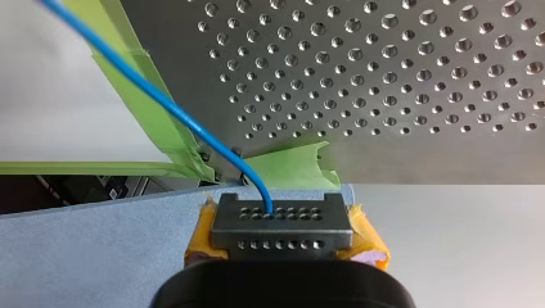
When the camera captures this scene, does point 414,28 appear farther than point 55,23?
No

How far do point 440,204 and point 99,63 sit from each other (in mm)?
313

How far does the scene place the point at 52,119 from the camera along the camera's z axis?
353 millimetres

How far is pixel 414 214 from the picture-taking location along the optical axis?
1.272 feet

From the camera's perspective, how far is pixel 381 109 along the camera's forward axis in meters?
0.270

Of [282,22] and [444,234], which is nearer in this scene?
[282,22]

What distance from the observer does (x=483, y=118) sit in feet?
0.858

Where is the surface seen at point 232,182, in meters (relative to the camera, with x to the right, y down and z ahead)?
(-0.041, 0.018, 0.378)

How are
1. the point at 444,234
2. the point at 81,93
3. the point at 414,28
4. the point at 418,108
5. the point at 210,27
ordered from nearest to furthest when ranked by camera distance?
the point at 414,28
the point at 210,27
the point at 418,108
the point at 81,93
the point at 444,234

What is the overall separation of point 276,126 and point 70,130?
0.200 m

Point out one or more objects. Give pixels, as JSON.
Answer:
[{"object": "blue cable", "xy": [187, 122]}]

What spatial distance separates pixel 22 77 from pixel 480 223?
42.9 cm

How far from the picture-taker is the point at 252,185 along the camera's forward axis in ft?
1.189

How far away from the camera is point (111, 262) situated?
0.465 meters

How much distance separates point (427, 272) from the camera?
489 mm

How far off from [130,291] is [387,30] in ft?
1.500

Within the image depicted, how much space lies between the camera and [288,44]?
0.240 metres

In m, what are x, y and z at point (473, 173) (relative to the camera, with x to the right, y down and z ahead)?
(0.158, 0.007, 0.309)
